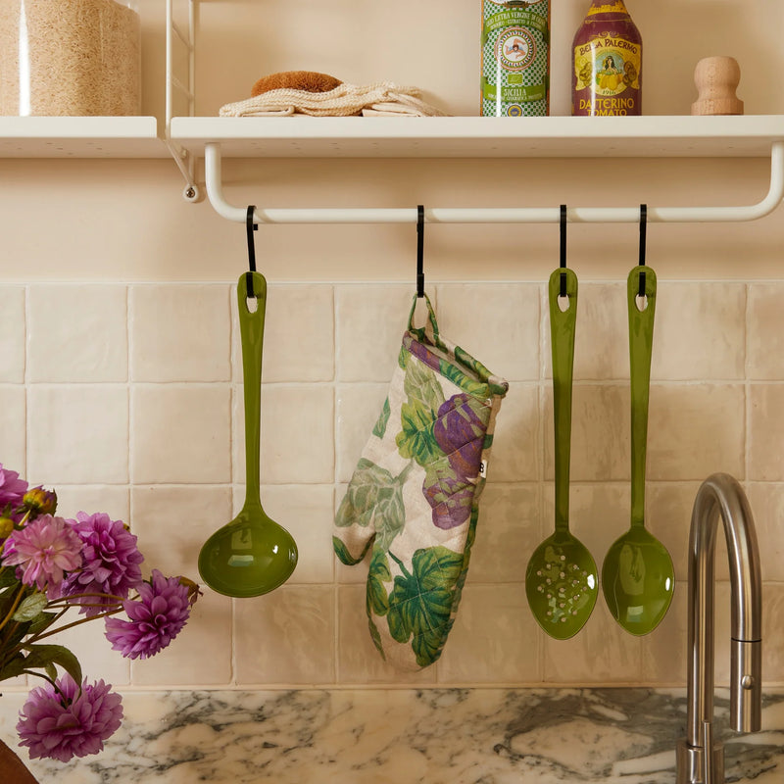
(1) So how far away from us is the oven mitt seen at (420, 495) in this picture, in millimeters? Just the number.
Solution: 1114
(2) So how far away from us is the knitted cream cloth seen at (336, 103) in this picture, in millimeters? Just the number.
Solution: 1104
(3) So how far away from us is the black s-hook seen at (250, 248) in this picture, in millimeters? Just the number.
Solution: 1149
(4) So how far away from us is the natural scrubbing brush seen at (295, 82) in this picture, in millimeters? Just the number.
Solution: 1115
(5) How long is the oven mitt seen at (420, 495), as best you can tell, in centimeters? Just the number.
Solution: 34.7
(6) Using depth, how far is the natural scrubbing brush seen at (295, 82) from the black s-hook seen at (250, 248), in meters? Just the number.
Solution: 0.162
